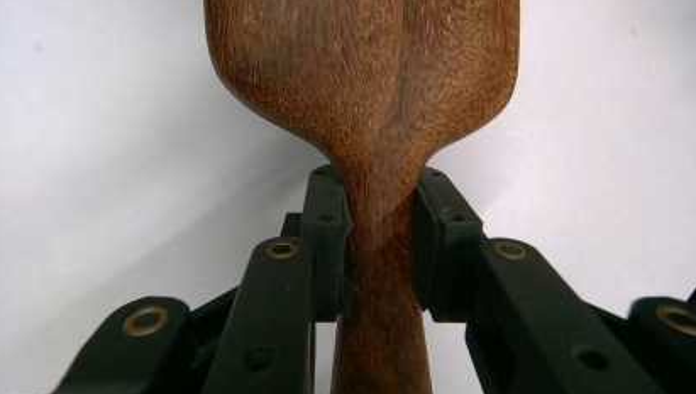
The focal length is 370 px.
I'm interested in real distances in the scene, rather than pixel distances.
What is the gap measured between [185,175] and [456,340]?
0.134 metres

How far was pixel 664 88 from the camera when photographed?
22.0cm

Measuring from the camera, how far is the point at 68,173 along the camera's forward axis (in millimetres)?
141

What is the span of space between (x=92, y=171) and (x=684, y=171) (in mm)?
300

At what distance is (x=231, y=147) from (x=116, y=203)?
4.9cm

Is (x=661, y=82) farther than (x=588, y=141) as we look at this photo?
Yes

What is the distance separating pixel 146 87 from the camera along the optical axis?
154 millimetres

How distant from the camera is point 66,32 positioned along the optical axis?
15.2 centimetres

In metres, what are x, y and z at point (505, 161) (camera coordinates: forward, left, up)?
(0.184, -0.079, 0.018)

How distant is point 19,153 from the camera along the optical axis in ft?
0.454

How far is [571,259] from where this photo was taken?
7.04 inches

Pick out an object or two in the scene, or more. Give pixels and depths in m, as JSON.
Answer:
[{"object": "wooden handle", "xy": [381, 247], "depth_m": 0.075}]

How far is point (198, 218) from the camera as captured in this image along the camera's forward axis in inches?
5.78

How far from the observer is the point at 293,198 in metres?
0.157

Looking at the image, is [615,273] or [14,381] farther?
[615,273]

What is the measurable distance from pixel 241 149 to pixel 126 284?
6.8 centimetres

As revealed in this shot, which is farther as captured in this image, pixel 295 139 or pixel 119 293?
pixel 295 139

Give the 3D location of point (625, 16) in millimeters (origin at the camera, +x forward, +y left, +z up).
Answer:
(227, -174, 114)
